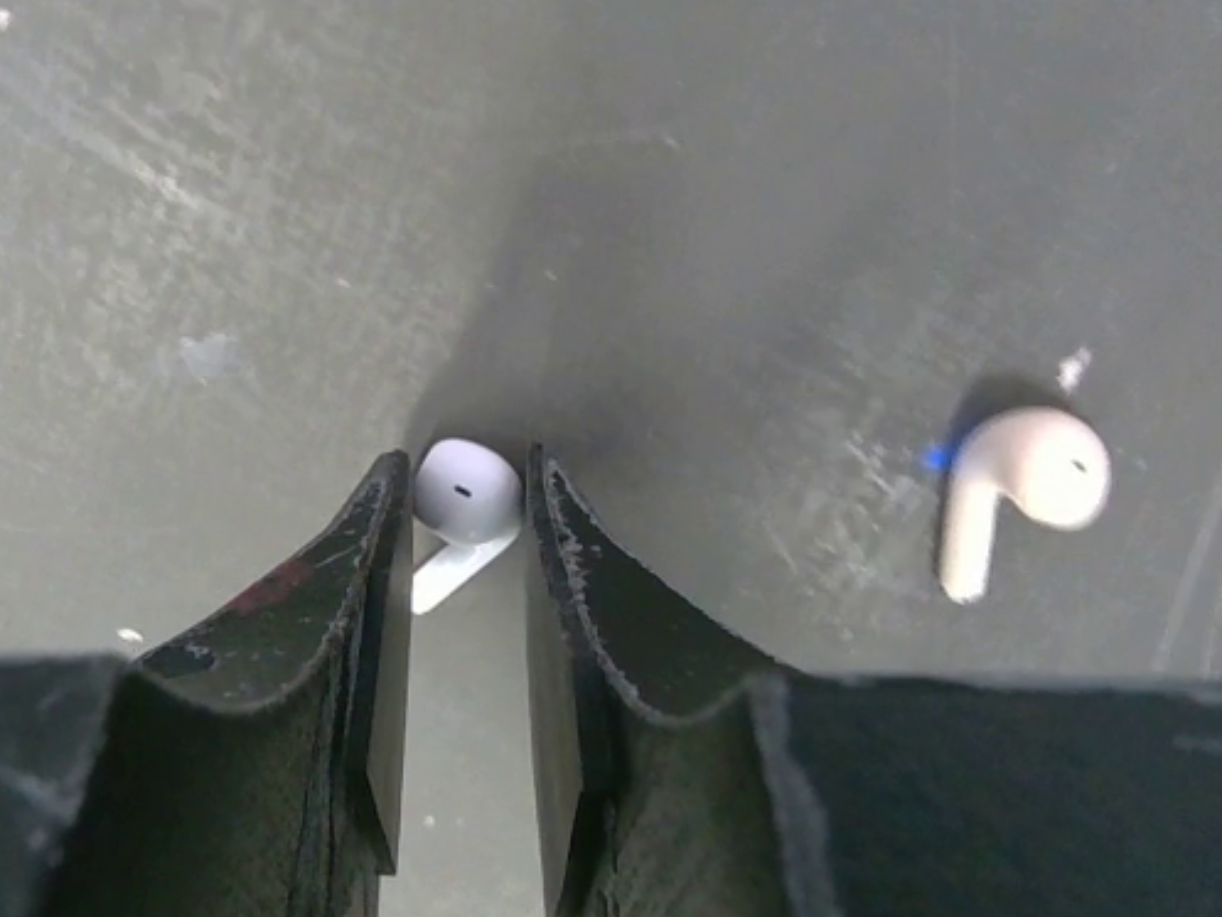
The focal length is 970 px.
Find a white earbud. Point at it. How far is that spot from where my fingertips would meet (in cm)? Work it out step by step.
Where the fingertips would meet: at (474, 475), depth ~ 14.9 cm
White earbud: at (1036, 458), depth ~ 12.9 cm
Ahead = object depth - fingertip depth = 12.9 - 14.9 = -2.0 cm
Right of the fingertips ~ 7.6 cm
Down from the fingertips ~ -0.5 cm
Straight-line distance = sqrt(ahead**2 + right**2 + down**2) = sqrt((-2.0)**2 + 7.6**2 + (-0.5)**2) = 7.9 cm
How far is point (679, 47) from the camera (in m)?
0.13
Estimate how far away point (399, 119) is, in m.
0.14
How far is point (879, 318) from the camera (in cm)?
13.8
